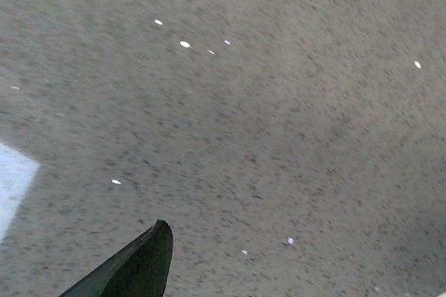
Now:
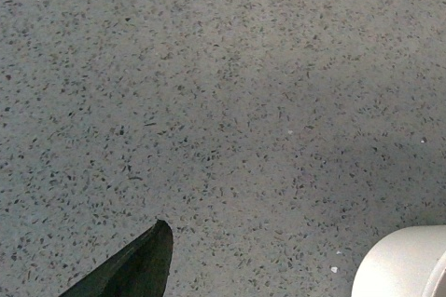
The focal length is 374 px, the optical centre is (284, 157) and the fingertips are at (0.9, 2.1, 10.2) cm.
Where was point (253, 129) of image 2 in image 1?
[352, 179]
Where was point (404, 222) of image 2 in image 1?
out of view
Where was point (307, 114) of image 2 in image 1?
[397, 175]
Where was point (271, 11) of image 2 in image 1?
[379, 90]
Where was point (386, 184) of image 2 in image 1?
out of view
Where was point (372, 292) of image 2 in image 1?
out of view
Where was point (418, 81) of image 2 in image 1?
out of view
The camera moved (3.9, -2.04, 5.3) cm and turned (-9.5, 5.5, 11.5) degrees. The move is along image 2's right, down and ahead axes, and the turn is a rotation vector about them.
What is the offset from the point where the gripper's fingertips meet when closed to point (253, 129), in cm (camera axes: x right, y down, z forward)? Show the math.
Match in image 1: (352, 179)
Lens distortion: small
Without the rotation = (352, 179) rotated by (9.5, -5.5, -11.5) degrees = (313, 107)
Shift in x = 313 - 253 = 60 px
Pixels from centre = 313 - 284 = 29 px
Depth = (focal length * move right - pixels from centre * move ahead) / shift = (374 * 3.9 - 29 * 5.3) / 60 = (1458.6 - 153.7) / 60 = 1304.9 / 60 = 21.7 cm
Right of the camera = (x - centre x) * depth / focal length = (253 - 284) * 21.7 / 374 = -1.8 cm
Down from the camera = (y - centre y) * depth / focal length = (129 - 157) * 21.7 / 374 = -1.6 cm
From the fingertips = (right, down, depth) - fingertips = (-1.8, -1.6, 21.7) - (0.9, 2.1, 10.2) = (-2.7, -3.7, 11.5) cm
Would closing now pinch that exact spot? no
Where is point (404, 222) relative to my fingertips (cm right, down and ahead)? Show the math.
Match in image 1: out of view, so can't triangulate
Depth by eye ~ 22.3 cm
Right of the camera = (x - centre x) * depth / focal length = (404 - 284) * 22.3 / 374 = 7.2 cm
Down from the camera = (y - centre y) * depth / focal length = (222 - 157) * 22.3 / 374 = 3.9 cm
From the fingertips = (right, down, depth) - fingertips = (7.2, 3.9, 22.3) - (0.9, 2.1, 10.2) = (6.3, 1.8, 12.1) cm
Would closing now pinch that exact spot? no
